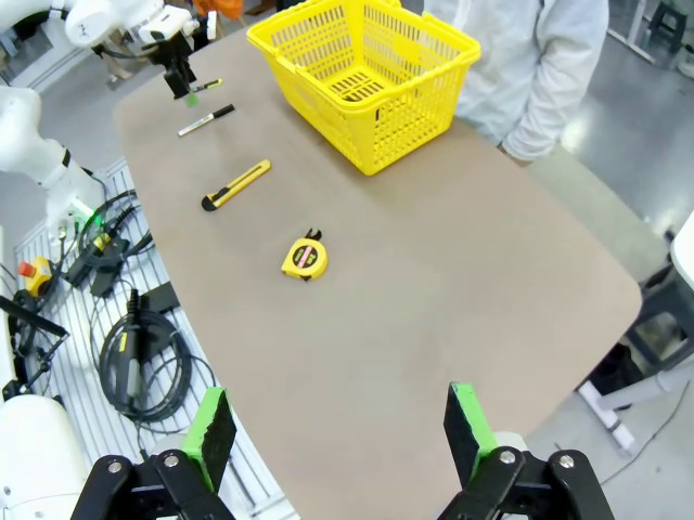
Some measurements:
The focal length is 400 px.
Estimate how far from the lens the small rounded yellow tape measure seen at (305, 261) is.
(a) 29 centimetres
(b) 131 centimetres
(c) 61 centimetres
Answer:
(c) 61 centimetres
Estimate the camera's range to pixel (586, 245).
(a) 50 centimetres
(b) 74 centimetres
Answer:
(a) 50 centimetres
i need the depth for pixel (601, 408)
(a) 56 centimetres
(b) 112 centimetres
(c) 159 centimetres
(d) 80 centimetres
Answer:
(b) 112 centimetres
How far into the scene is pixel (143, 35), counting from the camera?
(a) 26 centimetres
(b) 54 centimetres
(c) 38 centimetres
(d) 78 centimetres
Answer:
(b) 54 centimetres
Tell me how far into the scene pixel (306, 443) sits, measured from the camera.
(a) 13 centimetres
(b) 26 centimetres
(c) 51 centimetres
(d) 7 centimetres
Answer:
(c) 51 centimetres
Which one is more distant from the lens: pixel (229, 62) or pixel (653, 205)?
(a) pixel (653, 205)
(b) pixel (229, 62)
Answer:
(a) pixel (653, 205)
distance from camera to pixel (627, 186)?
(a) 276 centimetres
(b) 76 centimetres
(c) 524 centimetres
(d) 145 centimetres
Answer:
(d) 145 centimetres
How long would a straight line from pixel (143, 35) to the small rounded yellow tape measure seen at (305, 261) be?
(a) 6 centimetres
(b) 12 centimetres
(c) 24 centimetres
(d) 49 centimetres
Answer:
(d) 49 centimetres
